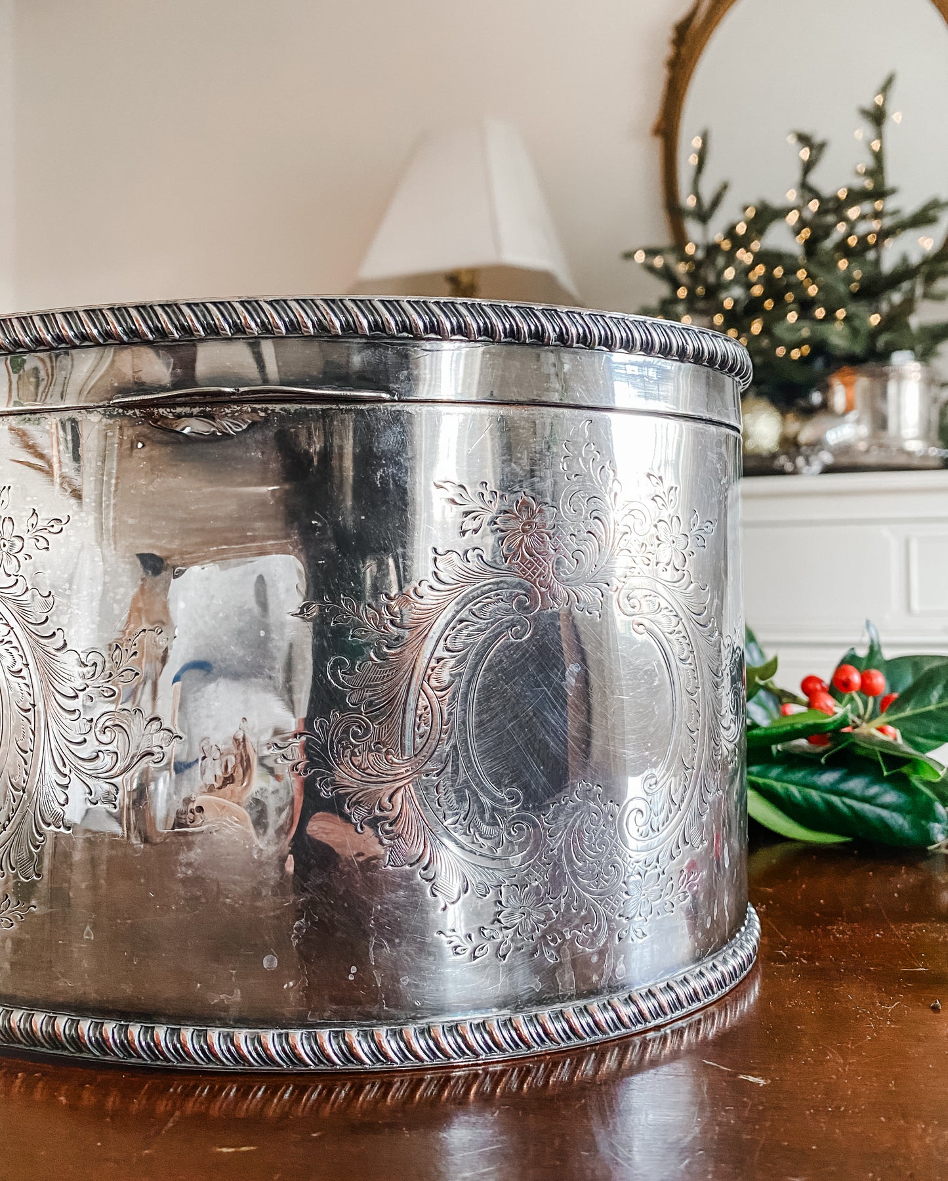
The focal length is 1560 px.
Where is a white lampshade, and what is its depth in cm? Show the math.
Pixel: (468, 218)
Opposite edges: (378, 228), (548, 211)
Size in pixels = √((548 - 378)² + (228 - 211)²) = 171 px
Actual size ≈ 27.0 cm
Distance = focal length · actual size / size in pixels = 1560 · 27.0 / 171 = 246.3 cm
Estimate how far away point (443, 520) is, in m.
0.61
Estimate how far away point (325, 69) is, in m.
3.08
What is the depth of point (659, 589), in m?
0.64
